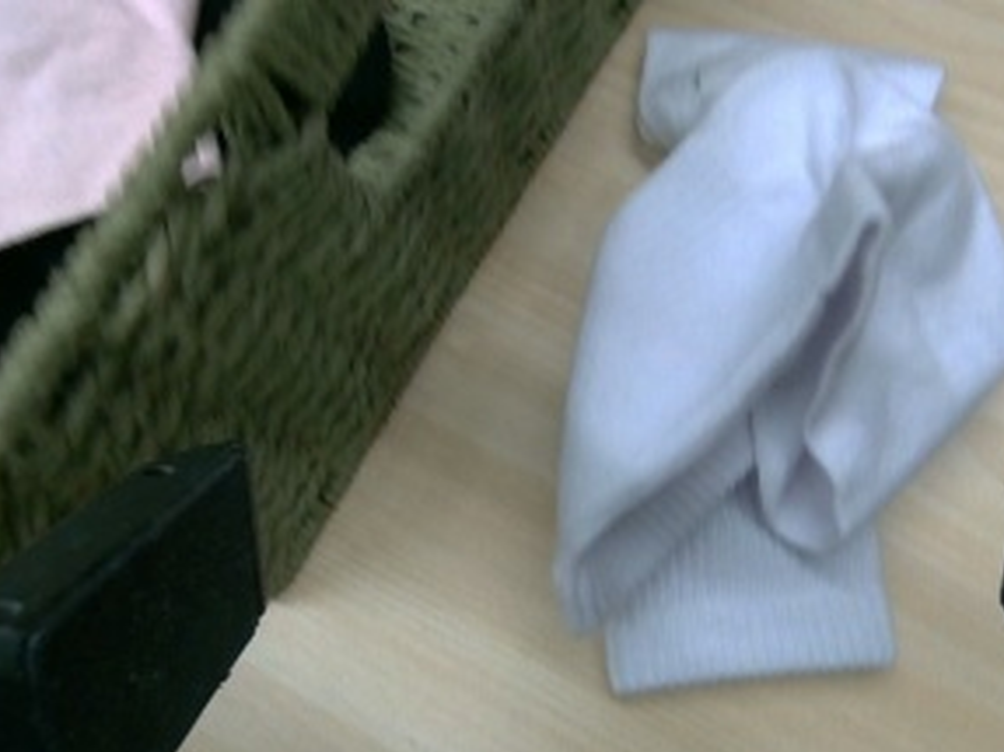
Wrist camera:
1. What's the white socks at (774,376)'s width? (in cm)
9.6 cm.
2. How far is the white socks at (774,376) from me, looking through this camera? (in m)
0.168 m.
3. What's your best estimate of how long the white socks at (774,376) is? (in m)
0.158 m.
